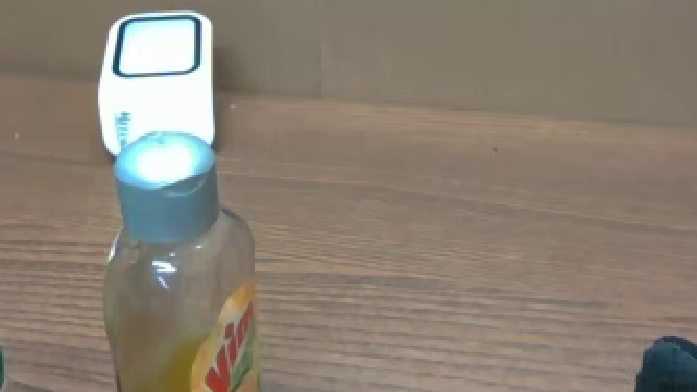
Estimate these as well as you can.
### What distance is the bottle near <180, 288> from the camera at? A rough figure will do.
Around 0.21 meters

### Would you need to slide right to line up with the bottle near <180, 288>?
No

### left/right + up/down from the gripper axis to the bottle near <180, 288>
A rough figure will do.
0.04 meters left; 0.06 meters down

